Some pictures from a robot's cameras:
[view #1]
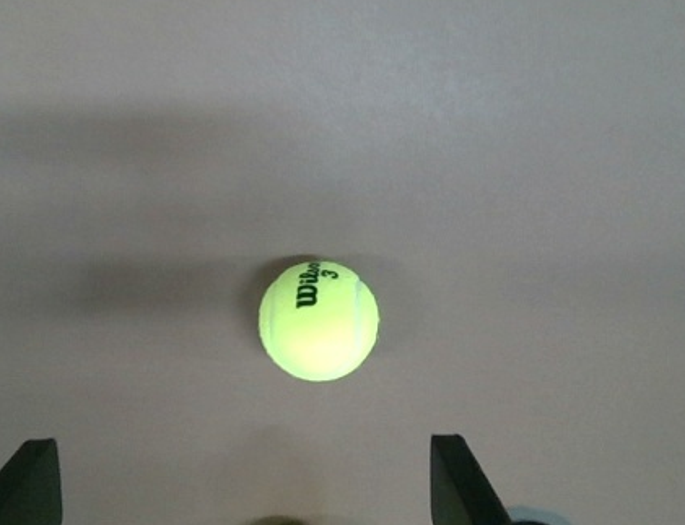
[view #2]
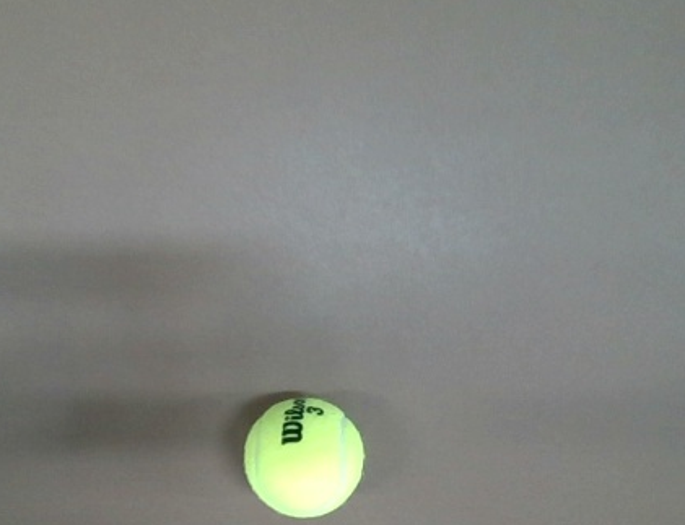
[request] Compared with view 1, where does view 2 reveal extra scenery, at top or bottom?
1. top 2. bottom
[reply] 1.
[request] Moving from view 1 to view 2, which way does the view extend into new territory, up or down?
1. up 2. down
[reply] 1.
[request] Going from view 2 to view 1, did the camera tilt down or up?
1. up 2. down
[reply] 2.
